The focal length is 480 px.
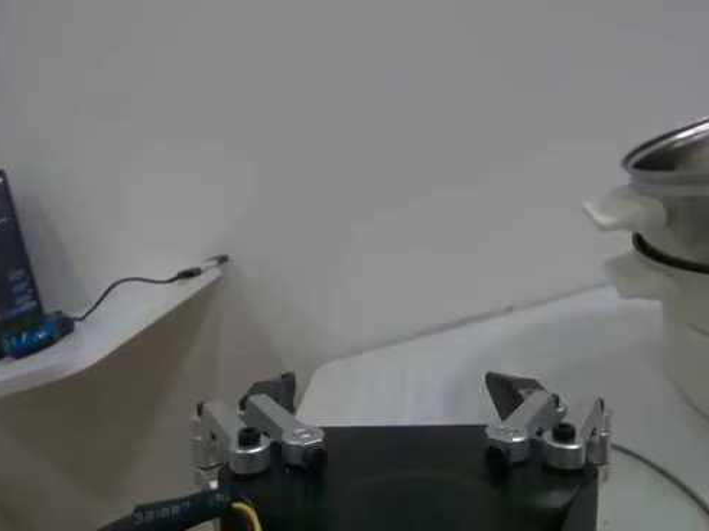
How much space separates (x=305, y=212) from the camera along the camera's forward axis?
2.450ft

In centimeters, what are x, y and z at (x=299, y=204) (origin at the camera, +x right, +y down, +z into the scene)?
(-8.5, -9.5, 74.4)

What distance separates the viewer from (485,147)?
0.679m

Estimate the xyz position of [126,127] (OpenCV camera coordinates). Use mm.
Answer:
(-361, -218, 758)

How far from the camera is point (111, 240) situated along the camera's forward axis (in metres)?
0.811

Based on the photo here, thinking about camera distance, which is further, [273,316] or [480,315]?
[273,316]

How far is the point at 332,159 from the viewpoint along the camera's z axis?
719 mm

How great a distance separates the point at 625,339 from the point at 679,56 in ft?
1.252

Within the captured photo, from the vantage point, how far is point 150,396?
876 millimetres

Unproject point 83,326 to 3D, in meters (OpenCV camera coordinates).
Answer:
(-0.349, 0.079, 0.614)

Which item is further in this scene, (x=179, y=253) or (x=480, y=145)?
(x=179, y=253)

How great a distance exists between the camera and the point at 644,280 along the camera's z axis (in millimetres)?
378

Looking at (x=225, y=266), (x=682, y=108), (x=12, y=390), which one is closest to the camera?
(x=12, y=390)

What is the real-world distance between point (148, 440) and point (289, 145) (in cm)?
61.9

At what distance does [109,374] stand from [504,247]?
735 millimetres

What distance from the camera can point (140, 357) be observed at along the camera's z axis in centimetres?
85.9

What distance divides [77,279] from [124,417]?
274 millimetres

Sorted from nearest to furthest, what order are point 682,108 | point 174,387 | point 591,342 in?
1. point 591,342
2. point 682,108
3. point 174,387

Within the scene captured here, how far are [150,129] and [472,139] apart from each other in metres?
0.497

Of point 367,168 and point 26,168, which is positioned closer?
point 367,168

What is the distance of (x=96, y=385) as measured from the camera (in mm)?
889

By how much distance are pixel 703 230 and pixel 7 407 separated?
1.144 meters

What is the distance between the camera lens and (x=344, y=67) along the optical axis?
0.683m
